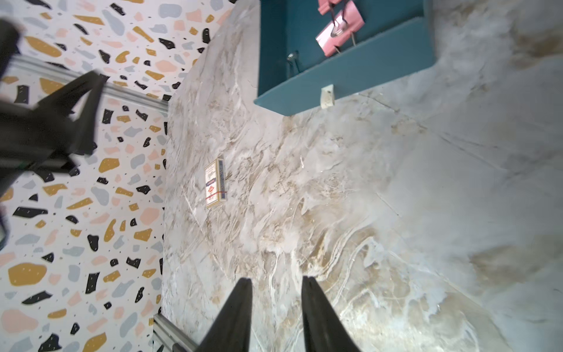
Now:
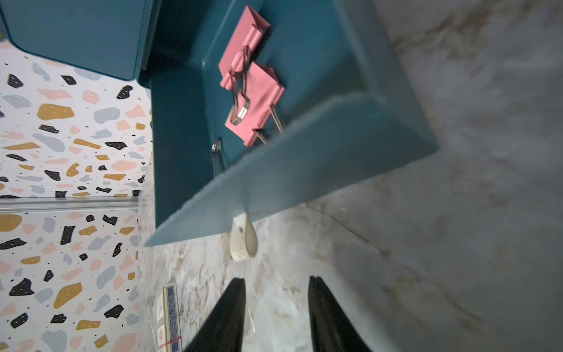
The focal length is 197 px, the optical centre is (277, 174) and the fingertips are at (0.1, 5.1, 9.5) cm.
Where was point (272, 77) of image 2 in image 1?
[359, 13]
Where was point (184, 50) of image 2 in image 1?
out of view
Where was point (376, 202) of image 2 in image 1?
[399, 88]
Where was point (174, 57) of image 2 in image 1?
out of view
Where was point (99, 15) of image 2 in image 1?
out of view
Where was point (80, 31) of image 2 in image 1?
out of view
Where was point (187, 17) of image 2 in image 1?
out of view
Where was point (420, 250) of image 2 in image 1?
[412, 107]
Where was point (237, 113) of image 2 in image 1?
[335, 30]
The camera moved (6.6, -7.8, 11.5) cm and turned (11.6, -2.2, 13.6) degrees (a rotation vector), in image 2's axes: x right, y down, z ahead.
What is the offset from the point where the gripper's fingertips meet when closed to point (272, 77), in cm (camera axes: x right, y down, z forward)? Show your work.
Match in image 1: (359, 13)
Lens distortion: small
Without the rotation = (359, 13) rotated by (-11.6, 2.2, -13.6) degrees = (325, 56)
Parallax in x = 325 - 272 = 53 px
Pixels from centre = 325 - 277 = 48 px
Depth = (focal length · move right - pixels from centre · move ahead) / parallax = (197 · 6.6 - 48 · 11.5) / 53 = (1300.2 - 552) / 53 = 748.2 / 53 = 14.1 cm
Right of the camera ≈ -0.3 cm
Down from the camera ≈ -6.5 cm
Offset = (right, down, depth) - fingertips = (-0.3, -6.5, 14.1) - (0.1, 5.1, 9.5) = (-0.4, -11.6, 4.6) cm
Would closing now pinch that exact spot? no
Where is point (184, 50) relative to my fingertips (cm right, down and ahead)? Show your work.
Match in image 1: out of view, so can't triangulate
Depth by eye ≈ 21.5 cm
Right of the camera ≈ -10.1 cm
Down from the camera ≈ -12.7 cm
Offset = (right, down, depth) - fingertips = (-10.1, -12.7, 21.5) - (0.1, 5.1, 9.5) = (-10.2, -17.8, 12.0) cm
Would closing now pinch that exact spot? no
